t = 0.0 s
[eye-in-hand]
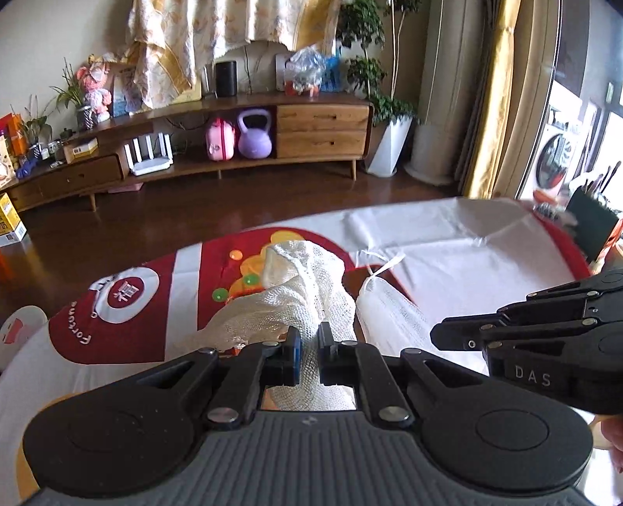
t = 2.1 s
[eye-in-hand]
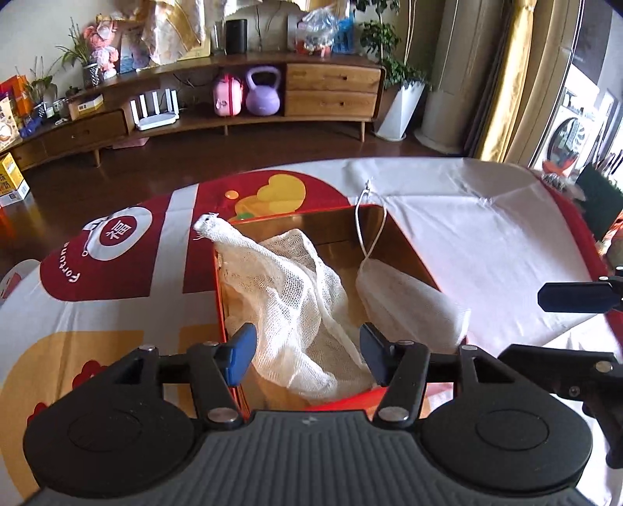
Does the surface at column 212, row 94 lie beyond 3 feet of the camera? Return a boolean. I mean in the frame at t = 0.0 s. True
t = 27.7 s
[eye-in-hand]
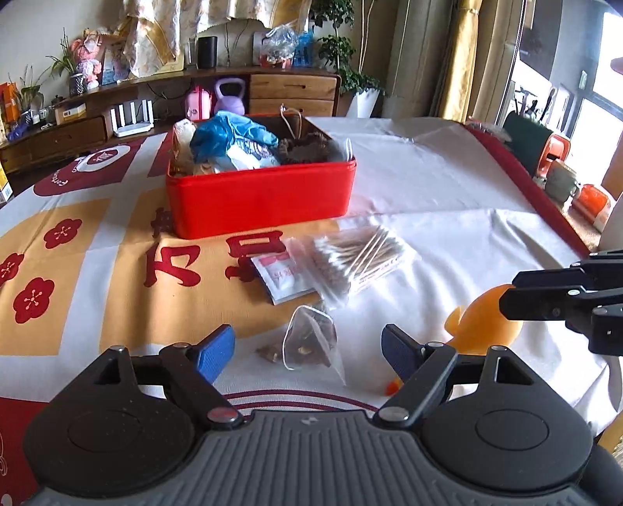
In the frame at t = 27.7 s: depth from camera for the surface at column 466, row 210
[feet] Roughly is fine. 1 foot.
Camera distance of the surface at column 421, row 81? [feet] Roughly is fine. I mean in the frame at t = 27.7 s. 5 feet.
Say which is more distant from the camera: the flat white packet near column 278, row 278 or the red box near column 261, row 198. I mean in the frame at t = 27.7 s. The red box.
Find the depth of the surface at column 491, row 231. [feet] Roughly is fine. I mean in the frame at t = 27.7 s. 1 foot.
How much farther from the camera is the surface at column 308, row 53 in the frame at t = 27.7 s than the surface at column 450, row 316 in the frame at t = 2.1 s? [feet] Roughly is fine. 4 feet.
